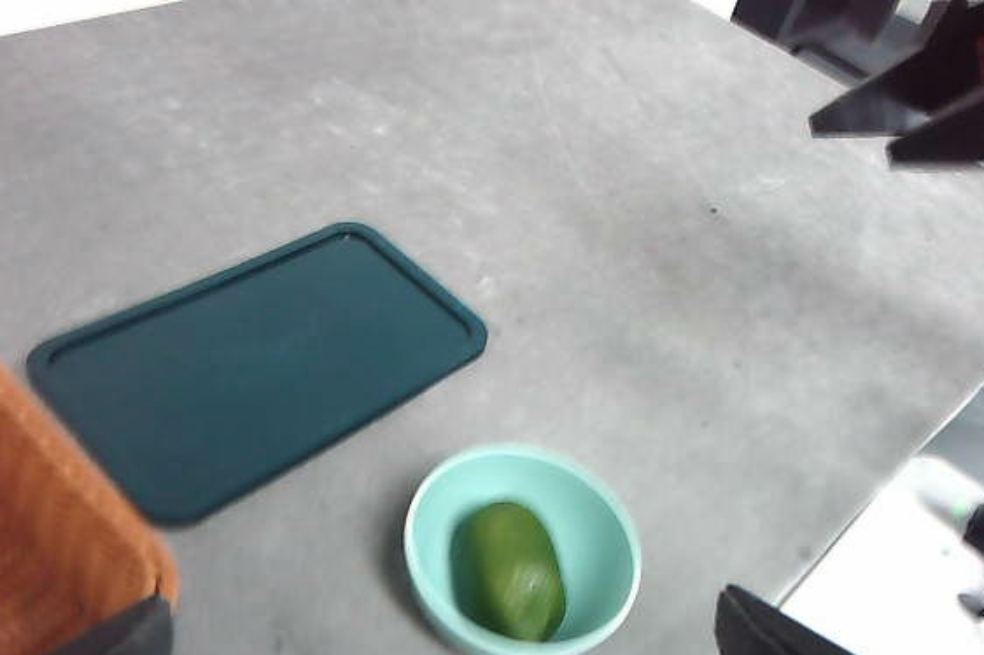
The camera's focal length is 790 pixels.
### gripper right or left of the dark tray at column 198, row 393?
right

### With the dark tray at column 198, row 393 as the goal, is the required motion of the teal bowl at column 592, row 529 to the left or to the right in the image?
left

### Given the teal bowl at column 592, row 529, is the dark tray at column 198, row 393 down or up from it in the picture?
up

